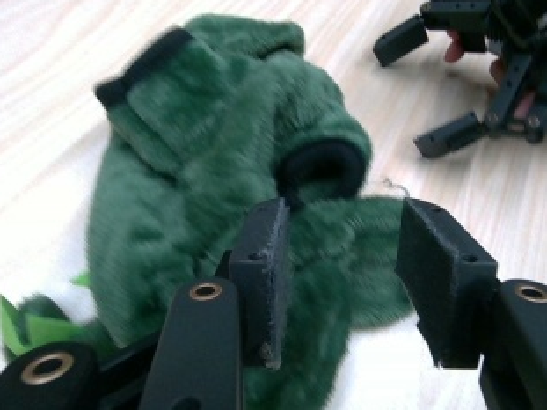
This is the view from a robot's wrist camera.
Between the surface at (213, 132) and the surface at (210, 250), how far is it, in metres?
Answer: 0.055 metres
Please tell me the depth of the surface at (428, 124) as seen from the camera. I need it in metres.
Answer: 0.273 metres
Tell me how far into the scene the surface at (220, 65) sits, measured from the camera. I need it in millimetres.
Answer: 185 millimetres
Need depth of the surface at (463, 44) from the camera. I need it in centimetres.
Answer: 28.5 centimetres
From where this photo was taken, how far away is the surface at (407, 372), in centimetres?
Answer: 17.9 centimetres
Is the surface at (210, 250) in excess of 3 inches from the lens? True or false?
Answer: true
